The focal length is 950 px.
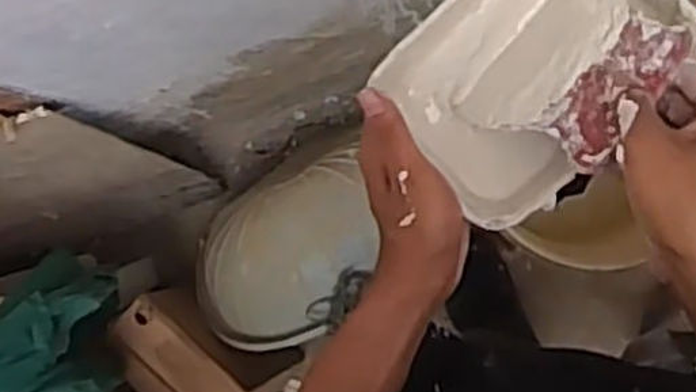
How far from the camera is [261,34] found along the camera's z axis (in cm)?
108.0

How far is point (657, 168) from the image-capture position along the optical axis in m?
0.44

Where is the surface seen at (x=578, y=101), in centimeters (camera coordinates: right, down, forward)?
(12.7, -5.3, 51.3)

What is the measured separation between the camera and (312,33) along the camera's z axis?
44.87 inches

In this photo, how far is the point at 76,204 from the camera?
1.50 meters

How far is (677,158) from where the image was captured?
0.44 m

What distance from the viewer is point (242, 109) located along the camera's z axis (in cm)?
155.5

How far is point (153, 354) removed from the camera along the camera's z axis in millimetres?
1296

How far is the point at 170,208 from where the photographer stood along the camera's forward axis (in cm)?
161.8

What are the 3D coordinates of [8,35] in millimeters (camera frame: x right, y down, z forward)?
(-279, -133, 781)

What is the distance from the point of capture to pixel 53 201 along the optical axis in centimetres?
145.0

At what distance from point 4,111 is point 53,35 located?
0.20 metres

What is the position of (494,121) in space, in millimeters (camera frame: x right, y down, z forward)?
(85, -44, 540)
